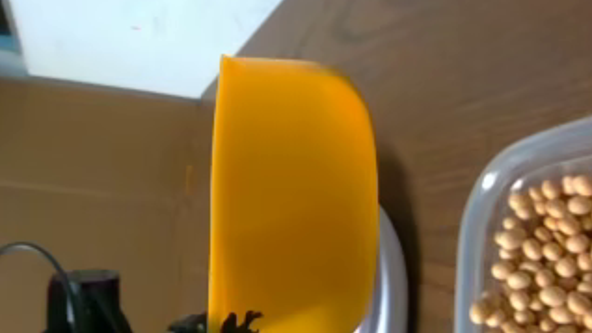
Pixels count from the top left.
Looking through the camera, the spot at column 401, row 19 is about 47.1 centimeters away.
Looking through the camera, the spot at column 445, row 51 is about 41.1 centimeters away.
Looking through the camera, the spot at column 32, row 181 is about 112.7 centimeters away.
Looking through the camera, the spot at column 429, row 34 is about 43.2 centimeters away.
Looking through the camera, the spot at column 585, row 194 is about 21.3 centimeters away.
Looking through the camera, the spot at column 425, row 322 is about 39.3 centimeters away.
